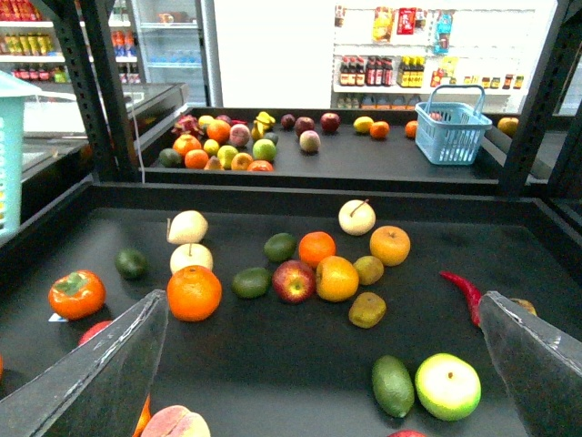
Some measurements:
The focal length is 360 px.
> The red chili seen at [472, 295] is how far from the camera? No need to be exact.
Approx. 69cm.
> The surface at [361, 301] is how far from the camera? No need to be exact.
Approx. 65cm.
> The surface at [413, 145] is how far from the camera? No need to be exact.
Approx. 153cm.
> The surface at [103, 35] is how far from the camera? No need to be exact.
Approx. 89cm.
> The surface at [365, 369] is how far from the camera? No need to be exact.
Approx. 58cm.
> The surface at [128, 145] is how far from the camera? No need to be exact.
Approx. 106cm.
> is the surface at [222, 143] further away than 200cm from cam
(Y/N)
N.
> At what distance from the camera does the surface at [289, 309] appear? No need to be exact.
Approx. 68cm.
